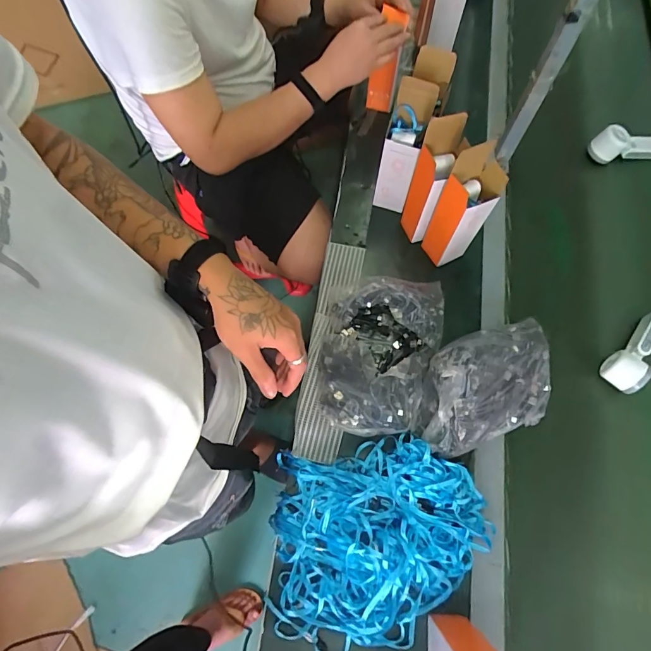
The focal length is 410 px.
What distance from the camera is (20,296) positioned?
23.4cm

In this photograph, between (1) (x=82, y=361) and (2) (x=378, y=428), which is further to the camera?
(2) (x=378, y=428)

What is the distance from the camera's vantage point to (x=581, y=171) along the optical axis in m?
1.004

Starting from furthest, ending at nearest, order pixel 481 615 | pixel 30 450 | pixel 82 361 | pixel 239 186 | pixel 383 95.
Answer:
1. pixel 239 186
2. pixel 383 95
3. pixel 481 615
4. pixel 82 361
5. pixel 30 450

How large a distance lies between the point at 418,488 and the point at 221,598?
1053 mm

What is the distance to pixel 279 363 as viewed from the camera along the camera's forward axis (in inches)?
20.80

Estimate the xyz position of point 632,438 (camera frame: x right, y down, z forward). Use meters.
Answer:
(0.789, 0.291, 1.045)

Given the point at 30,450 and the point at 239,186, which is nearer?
the point at 30,450

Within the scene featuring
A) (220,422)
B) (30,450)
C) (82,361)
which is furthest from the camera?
(220,422)

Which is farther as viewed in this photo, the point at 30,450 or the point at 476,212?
the point at 476,212

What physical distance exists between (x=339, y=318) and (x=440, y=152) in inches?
13.22

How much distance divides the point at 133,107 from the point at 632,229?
128.9 centimetres

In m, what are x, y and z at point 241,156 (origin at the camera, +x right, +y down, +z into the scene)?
(-0.167, -0.335, 0.807)

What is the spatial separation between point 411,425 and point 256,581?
1.017m

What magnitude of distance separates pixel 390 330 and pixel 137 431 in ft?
1.613

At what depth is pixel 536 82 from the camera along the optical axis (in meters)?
0.756

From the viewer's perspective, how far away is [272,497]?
1.433 m

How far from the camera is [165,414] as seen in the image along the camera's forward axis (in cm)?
37.2

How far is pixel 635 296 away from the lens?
1.102m

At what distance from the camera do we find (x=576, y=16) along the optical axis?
2.122 feet

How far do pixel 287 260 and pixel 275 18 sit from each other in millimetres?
648

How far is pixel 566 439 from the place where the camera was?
1.148 metres

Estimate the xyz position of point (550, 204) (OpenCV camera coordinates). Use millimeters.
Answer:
(568, -305, 1026)
